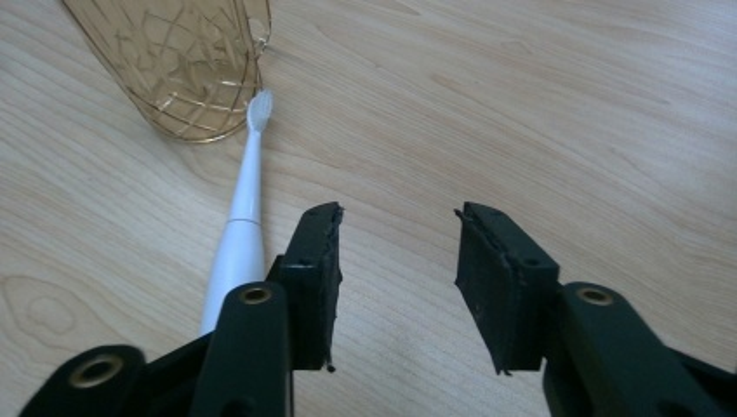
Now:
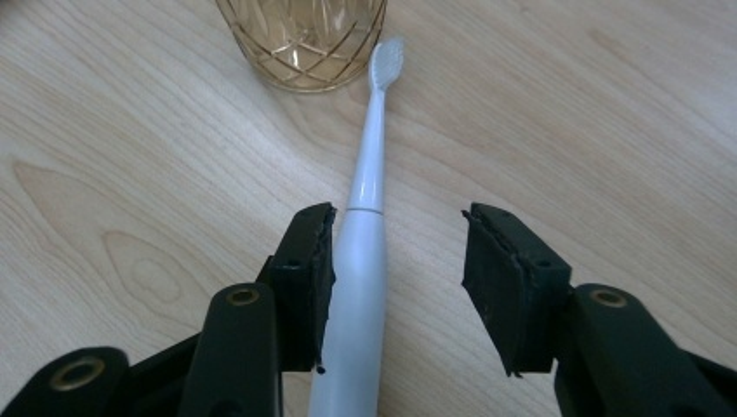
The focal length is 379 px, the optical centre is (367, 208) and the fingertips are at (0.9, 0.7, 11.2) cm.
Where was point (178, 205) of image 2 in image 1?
[79, 245]
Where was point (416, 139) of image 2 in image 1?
[294, 168]
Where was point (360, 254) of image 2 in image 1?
[236, 258]
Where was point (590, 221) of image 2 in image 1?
[447, 214]
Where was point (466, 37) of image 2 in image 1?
[333, 89]
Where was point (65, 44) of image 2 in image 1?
out of view
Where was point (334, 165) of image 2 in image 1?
[223, 196]
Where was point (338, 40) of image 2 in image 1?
[213, 94]
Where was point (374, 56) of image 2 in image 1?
[250, 106]
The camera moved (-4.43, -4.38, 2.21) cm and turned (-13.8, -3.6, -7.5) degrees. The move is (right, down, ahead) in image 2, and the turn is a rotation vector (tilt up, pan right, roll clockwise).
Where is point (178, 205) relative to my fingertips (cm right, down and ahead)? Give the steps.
Same point in image 1: (79, 245)
Lens distortion: small
Corrected for the turn = (79, 245) rotated by (13.8, 3.6, 7.5) degrees = (114, 118)
Disparity in y = 118 - 205 = -87 px
Pixels from centre = 118 - 208 = -90 px
Depth = (focal length * move down - pixels from centre * move ahead) / disparity = (379 * (-4.38) - (-90) * 2.21) / (-87) = (-1660.02 - (-198.9)) / (-87) = -1461.12 / (-87) = 16.8 cm
Right of the camera = (x - centre x) * depth / focal length = (178 - 367) * 16.8 / 379 = -8.4 cm
Down from the camera = (y - centre y) * depth / focal length = (205 - 208) * 16.8 / 379 = -0.1 cm
Offset = (right, down, depth) - fingertips = (-8.4, -0.1, 16.8) - (0.9, 0.7, 11.2) = (-9.3, -0.8, 5.6) cm
Between the fingers? no
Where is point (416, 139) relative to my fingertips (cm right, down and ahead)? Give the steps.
Same point in image 1: (294, 168)
Lens distortion: small
Corrected for the turn = (294, 168) rotated by (13.8, 3.6, 7.5) degrees = (327, 64)
Disparity in x = 327 - 416 = -89 px
Pixels from centre = 327 - 367 = -40 px
Depth = (focal length * move right - pixels from centre * move ahead) / disparity = (379 * (-4.43) - (-40) * 2.21) / (-89) = (-1678.97 - (-88.4)) / (-89) = -1590.57 / (-89) = 17.9 cm
Right of the camera = (x - centre x) * depth / focal length = (416 - 367) * 17.9 / 379 = 2.3 cm
Down from the camera = (y - centre y) * depth / focal length = (139 - 208) * 17.9 / 379 = -3.3 cm
Offset = (right, down, depth) - fingertips = (2.3, -3.3, 17.9) - (0.9, 0.7, 11.2) = (1.4, -4.0, 6.7) cm
Between the fingers? no
